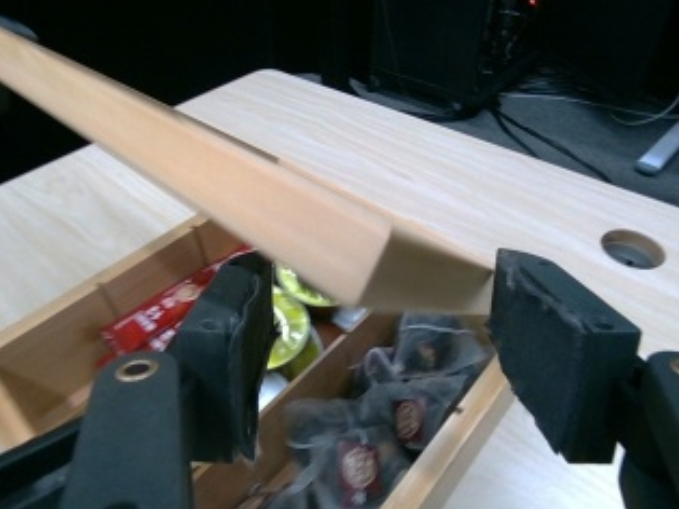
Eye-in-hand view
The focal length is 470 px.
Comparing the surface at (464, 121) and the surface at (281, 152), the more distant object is the surface at (464, 121).
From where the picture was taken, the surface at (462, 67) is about 1684 mm away.
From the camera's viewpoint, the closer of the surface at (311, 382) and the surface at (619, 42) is the surface at (311, 382).
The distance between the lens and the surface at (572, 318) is 71 mm.
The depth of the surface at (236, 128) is 573 mm.
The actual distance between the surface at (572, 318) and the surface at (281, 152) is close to 484 mm.
